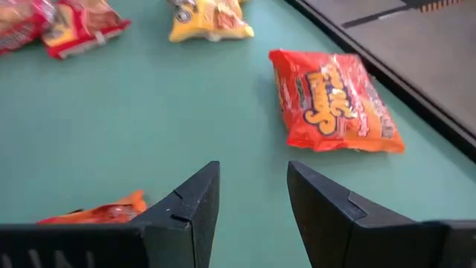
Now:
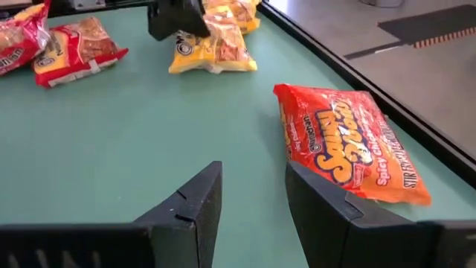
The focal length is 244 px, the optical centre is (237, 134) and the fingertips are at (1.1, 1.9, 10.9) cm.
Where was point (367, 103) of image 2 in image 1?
[354, 64]
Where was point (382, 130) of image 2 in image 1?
[366, 89]
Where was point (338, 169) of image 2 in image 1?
[323, 122]
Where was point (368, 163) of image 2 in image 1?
[350, 117]
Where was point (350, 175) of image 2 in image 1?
[334, 127]
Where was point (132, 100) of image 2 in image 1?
[138, 68]
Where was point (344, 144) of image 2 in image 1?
[330, 101]
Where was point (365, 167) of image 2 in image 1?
[348, 120]
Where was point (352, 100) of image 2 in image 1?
[341, 63]
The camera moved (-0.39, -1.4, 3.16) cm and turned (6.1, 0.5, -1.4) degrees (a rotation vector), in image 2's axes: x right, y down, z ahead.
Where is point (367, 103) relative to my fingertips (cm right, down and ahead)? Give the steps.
Same point in image 1: (354, 64)
Lens distortion: small
Corrected for the turn = (354, 64) rotated by (-6.1, -0.5, 1.4) degrees = (350, 94)
Disparity in x = 350 - 367 = -17 px
Pixels from centre = 350 - 237 = 113 px
Depth = (focal length · move right - pixels from centre · move ahead) / disparity = (244 · (-0.39) - 113 · 3.16) / (-17) = (-95.16 - 357.08) / (-17) = -452.24 / (-17) = 26.6 cm
Right of the camera ≈ 14.3 cm
Down from the camera ≈ -3.5 cm
Offset = (right, down, depth) - fingertips = (14.3, -3.5, 26.6) - (1.1, 1.9, 10.9) = (13.2, -5.4, 15.7) cm
If I closed now, would that point be between the fingertips? no
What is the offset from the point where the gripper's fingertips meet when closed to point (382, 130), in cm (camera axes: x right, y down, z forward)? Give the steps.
Same point in image 1: (366, 89)
Lens distortion: small
Corrected for the turn = (366, 89) rotated by (-6.1, -0.5, 1.4) degrees = (362, 119)
Disparity in x = 362 - 382 = -20 px
Pixels from centre = 362 - 237 = 125 px
Depth = (focal length · move right - pixels from centre · move ahead) / disparity = (244 · (-0.39) - 125 · 3.16) / (-20) = (-95.16 - 395) / (-20) = -490.16 / (-20) = 24.5 cm
Right of the camera ≈ 14.8 cm
Down from the camera ≈ -0.4 cm
Offset = (right, down, depth) - fingertips = (14.8, -0.4, 24.5) - (1.1, 1.9, 10.9) = (13.7, -2.3, 13.6) cm
If I closed now, would that point be between the fingertips? no
